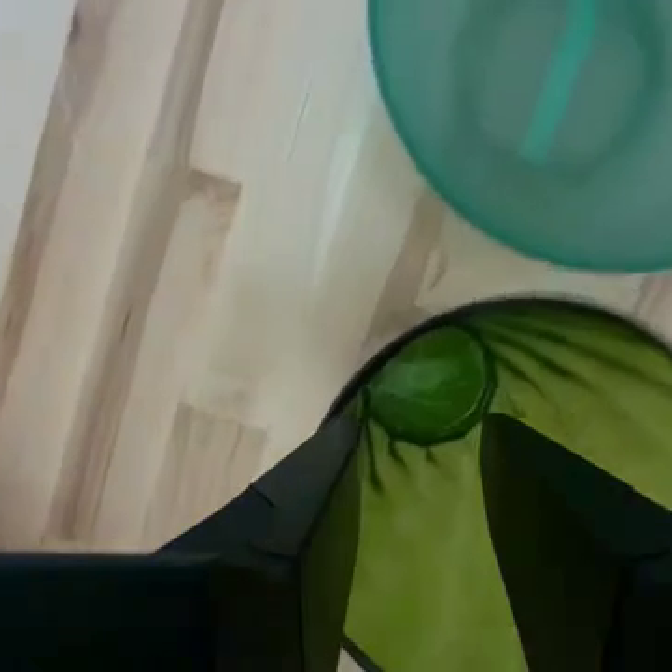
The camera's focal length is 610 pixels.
Query: How far is the mint-green bowl near x=624, y=127 displaced sideways from the gripper fingers (centimeters)? Format: JSON Count right as positive.
Result: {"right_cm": 10.2}
Query: In the hand cam, gripper up or down to aim squarely at the mint-green bowl near x=624, y=127? Format: JSON
Result: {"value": "up"}
Query: Along the direction of approach, how far does the mint-green bowl near x=624, y=127 lie ahead of the tips (centimeters)? Format: JSON
Result: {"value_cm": 17.9}
